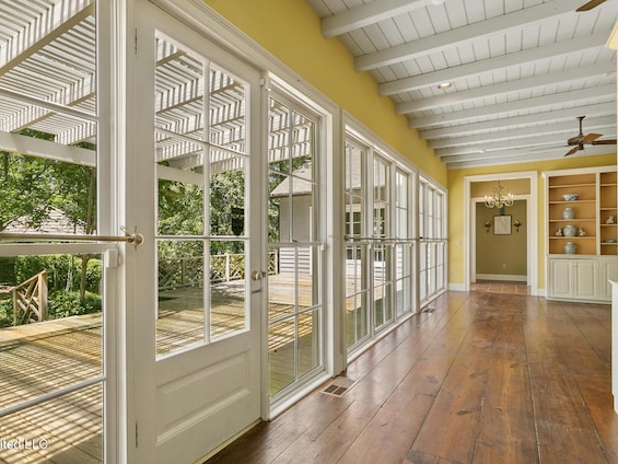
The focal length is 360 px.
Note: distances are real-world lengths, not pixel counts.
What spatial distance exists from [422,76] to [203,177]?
2900 mm

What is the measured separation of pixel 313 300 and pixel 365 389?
2.47 ft

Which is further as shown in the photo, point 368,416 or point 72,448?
point 368,416

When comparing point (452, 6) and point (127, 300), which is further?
point (452, 6)

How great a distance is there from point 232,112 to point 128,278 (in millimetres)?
1077

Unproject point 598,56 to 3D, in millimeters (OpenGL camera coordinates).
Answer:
(2697, 1634, -3440)

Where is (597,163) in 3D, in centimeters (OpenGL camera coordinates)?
(535, 127, -685)

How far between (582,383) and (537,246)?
5415mm

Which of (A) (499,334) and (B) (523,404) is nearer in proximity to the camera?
(B) (523,404)

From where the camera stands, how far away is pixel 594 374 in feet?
9.84

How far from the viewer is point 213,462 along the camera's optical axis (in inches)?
70.0

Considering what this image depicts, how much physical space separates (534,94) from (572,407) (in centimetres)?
352

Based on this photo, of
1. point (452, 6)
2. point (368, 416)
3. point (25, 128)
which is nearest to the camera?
point (25, 128)

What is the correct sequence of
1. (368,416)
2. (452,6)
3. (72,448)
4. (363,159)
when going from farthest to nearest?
(363,159)
(452,6)
(368,416)
(72,448)

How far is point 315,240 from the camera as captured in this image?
2.90m

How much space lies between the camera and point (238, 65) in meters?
2.02

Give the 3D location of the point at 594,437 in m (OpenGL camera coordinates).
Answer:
(1.60, -1.15, -2.07)

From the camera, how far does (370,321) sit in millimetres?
3961

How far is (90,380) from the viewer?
4.51ft

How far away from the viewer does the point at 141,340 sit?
1.51 meters

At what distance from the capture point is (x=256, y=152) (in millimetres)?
2165

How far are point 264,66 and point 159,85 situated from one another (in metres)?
0.72

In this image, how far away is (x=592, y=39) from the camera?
305 centimetres
